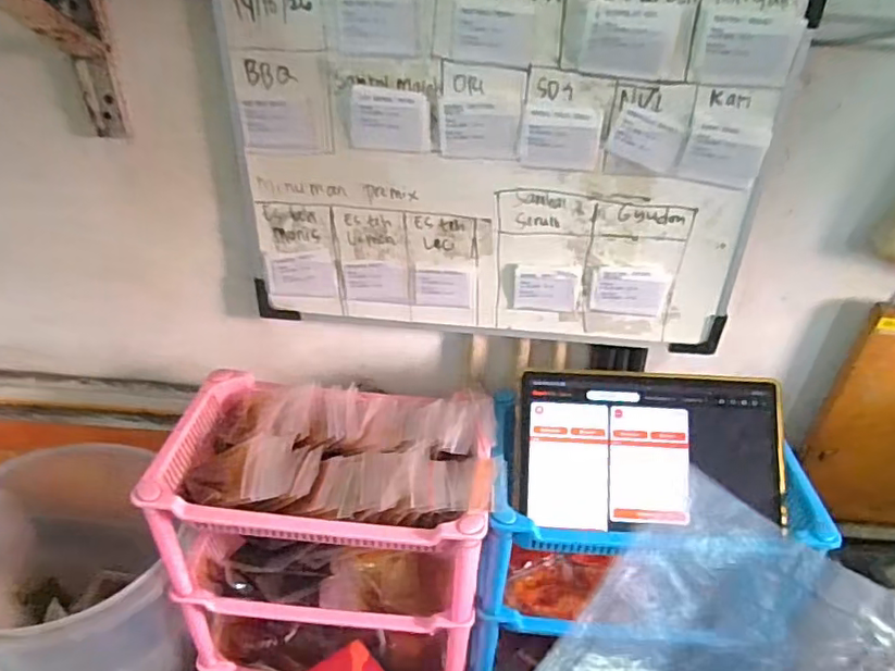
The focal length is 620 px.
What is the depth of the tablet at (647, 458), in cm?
60.0
